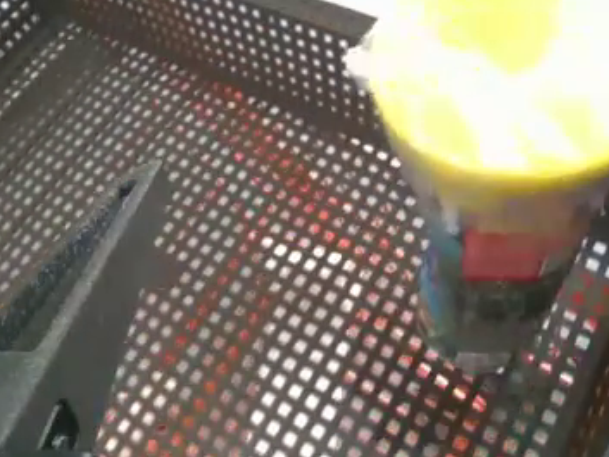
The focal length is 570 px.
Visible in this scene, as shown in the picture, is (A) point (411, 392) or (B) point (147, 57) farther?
(B) point (147, 57)

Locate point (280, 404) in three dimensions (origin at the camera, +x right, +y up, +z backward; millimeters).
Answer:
(-13, -99, -322)

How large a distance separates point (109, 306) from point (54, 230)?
32.8 centimetres

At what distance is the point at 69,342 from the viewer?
0.282 feet

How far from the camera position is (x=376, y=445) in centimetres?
30.5

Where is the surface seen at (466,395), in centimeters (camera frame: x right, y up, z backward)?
(8.9, -9.1, -30.6)

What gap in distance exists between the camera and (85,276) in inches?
3.76

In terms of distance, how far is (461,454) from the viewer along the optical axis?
0.29 meters

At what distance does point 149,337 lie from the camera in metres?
0.35

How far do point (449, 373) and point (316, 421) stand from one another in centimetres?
7.8

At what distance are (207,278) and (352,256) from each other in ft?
0.30

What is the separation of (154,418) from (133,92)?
0.803ft

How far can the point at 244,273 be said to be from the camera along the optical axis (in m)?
0.36

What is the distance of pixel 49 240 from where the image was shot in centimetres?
39.6

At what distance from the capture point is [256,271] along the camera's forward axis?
361 millimetres

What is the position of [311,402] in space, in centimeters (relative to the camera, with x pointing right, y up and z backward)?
(0.5, -9.8, -32.1)

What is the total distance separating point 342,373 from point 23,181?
269 mm

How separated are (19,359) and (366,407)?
0.844 ft

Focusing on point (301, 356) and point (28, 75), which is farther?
point (28, 75)

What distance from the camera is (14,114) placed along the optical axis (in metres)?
0.45
